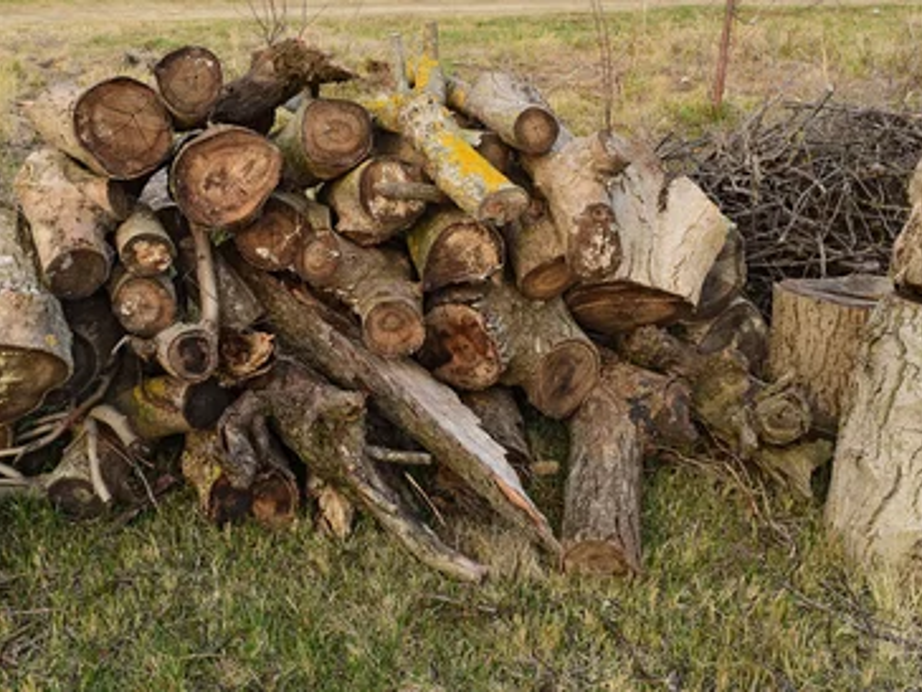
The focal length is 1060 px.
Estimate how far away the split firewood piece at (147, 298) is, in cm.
404.3
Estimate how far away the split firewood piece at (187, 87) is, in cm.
399.4
